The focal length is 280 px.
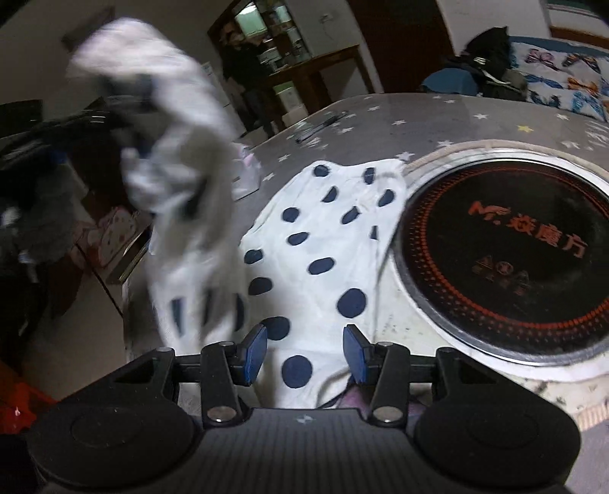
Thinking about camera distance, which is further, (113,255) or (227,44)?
(227,44)

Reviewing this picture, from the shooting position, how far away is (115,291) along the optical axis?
2.097m

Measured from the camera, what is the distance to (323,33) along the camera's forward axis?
6.905 ft

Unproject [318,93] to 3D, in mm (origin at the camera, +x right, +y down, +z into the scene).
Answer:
(163, -1815, 2639)

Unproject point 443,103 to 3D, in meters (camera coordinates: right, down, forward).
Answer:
(0.249, -0.283, 0.401)

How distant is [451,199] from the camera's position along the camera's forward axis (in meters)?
0.230

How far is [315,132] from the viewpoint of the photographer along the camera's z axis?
51.3 centimetres

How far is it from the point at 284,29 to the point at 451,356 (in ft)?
12.173

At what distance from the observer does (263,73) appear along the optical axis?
360.0cm

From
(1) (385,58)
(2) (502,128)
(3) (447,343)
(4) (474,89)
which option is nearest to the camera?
(3) (447,343)

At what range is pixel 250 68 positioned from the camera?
11.590ft

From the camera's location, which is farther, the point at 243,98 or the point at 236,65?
the point at 243,98

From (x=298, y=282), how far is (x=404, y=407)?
161 mm

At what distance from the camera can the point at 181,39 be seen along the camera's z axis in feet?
10.522

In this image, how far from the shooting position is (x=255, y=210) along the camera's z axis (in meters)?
0.360

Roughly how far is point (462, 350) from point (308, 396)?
0.091 meters

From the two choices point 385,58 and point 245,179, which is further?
point 385,58

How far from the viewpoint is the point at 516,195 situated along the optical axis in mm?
198

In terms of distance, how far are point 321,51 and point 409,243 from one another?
3.009 meters

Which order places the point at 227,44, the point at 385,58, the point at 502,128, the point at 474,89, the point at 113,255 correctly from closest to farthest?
the point at 502,128 → the point at 474,89 → the point at 385,58 → the point at 113,255 → the point at 227,44

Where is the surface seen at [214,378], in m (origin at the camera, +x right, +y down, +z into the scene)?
(-0.024, 0.032, 0.071)

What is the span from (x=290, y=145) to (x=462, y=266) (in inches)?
16.89

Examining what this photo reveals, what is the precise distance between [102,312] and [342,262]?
252.5 cm
